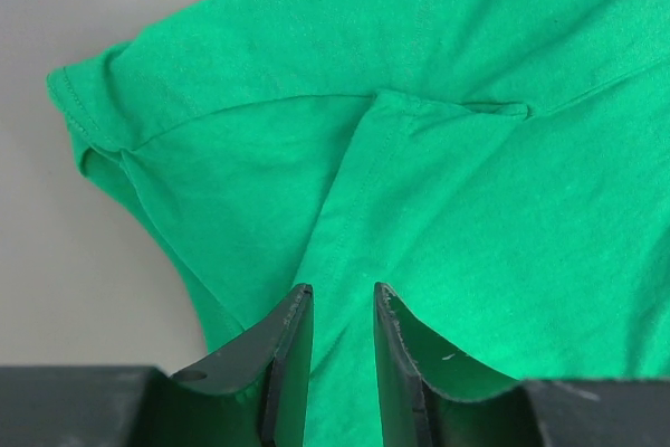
To reach the green cloth at pixel x=465, y=138, the hand has to go right.
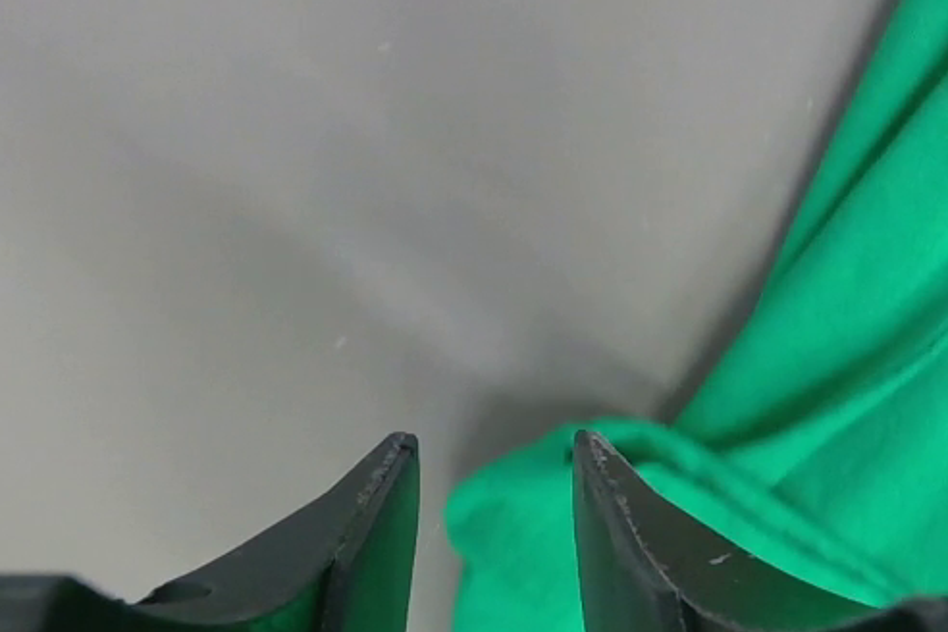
To reach the green cloth at pixel x=887, y=440, the hand has to go right.
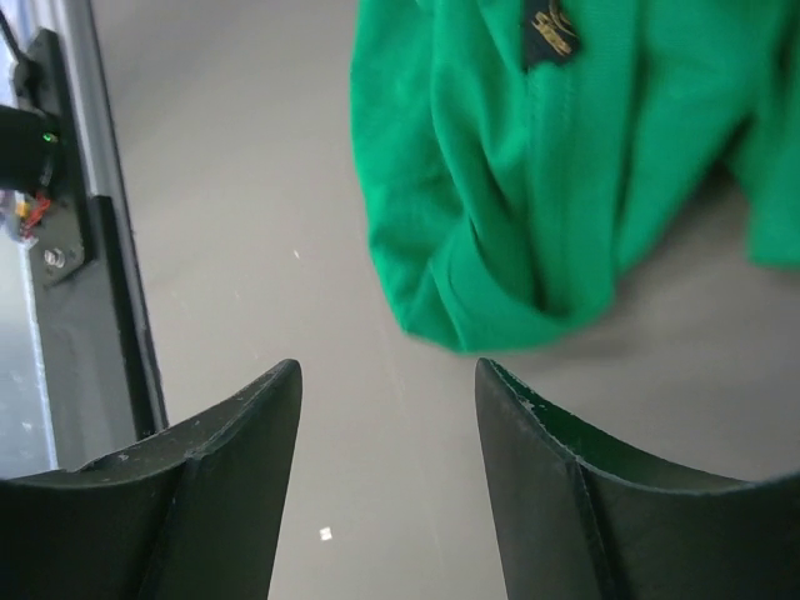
To reach the green fabric at pixel x=518, y=186, the hand has to go right.
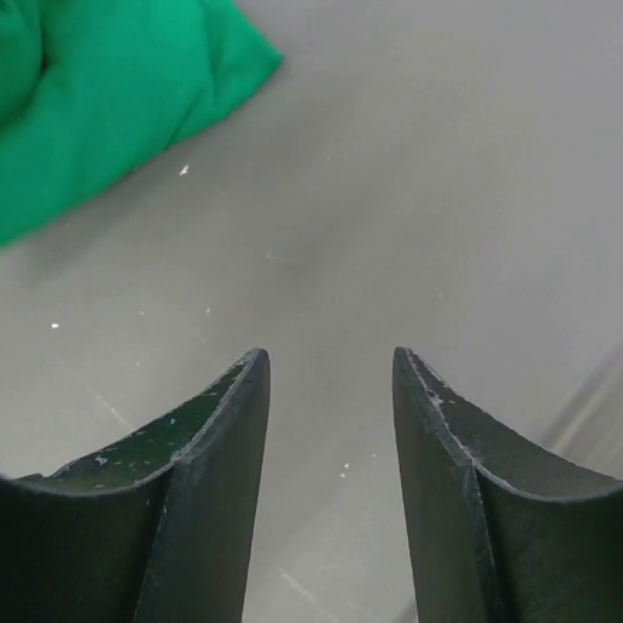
To reach the green fabric at pixel x=54, y=61, the hand has to go left.
